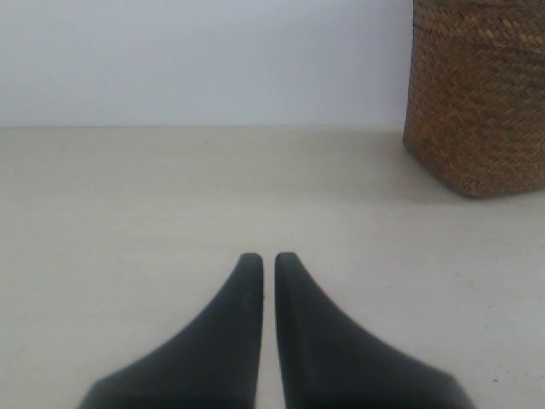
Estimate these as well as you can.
Is the surface at [372, 106] nearer to the point the photo was taken from than the basket seen at [479, 95]? Answer in JSON.
Answer: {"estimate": false}
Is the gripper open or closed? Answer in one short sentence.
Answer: The gripper is nearly closed, with only a narrow gap between its fingers.
Distance of the surface at [380, 102] from the lens? Use centimeters. Answer in JSON.
Answer: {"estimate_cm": 66.3}
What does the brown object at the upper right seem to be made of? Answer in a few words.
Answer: Woven natural fibre, like wicker
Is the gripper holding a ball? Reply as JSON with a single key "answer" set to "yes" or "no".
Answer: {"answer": "no"}
Please report the distance between the lens and the surface at [421, 244]. Use centimeters. Answer in JSON.
Answer: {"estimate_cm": 42.2}
